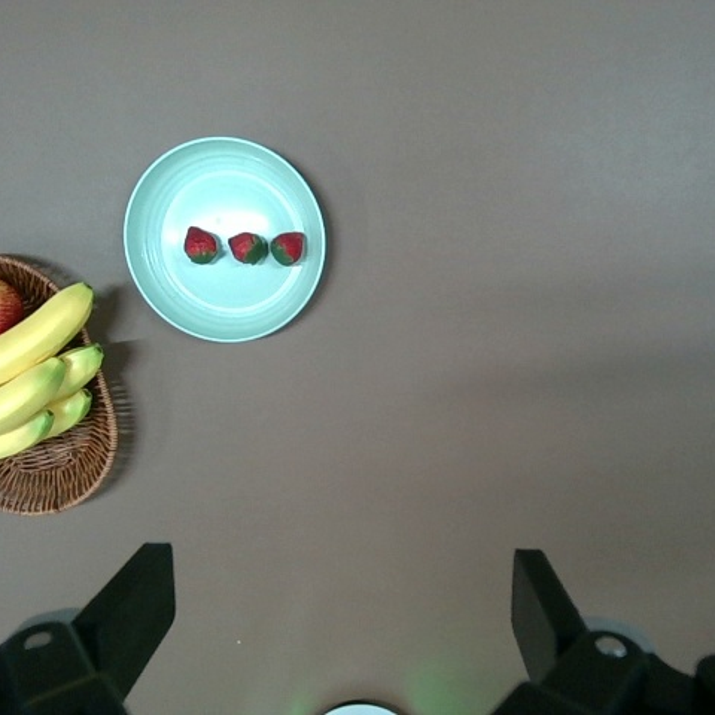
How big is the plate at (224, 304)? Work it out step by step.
Real size ≈ 19.9 cm
Opposite edges: (224, 137), (224, 341)
Size in the image = 341 - 137 = 204 px
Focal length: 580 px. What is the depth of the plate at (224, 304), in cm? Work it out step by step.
Depth = focal length × real size / size in the image = 580 × 19.9 / 204 = 56.6 cm
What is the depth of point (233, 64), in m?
0.556
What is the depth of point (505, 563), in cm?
66.6
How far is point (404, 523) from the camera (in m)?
0.656
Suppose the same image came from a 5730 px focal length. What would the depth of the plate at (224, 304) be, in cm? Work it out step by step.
Depth = focal length × real size / size in the image = 5730 × 19.9 / 204 = 559.0 cm
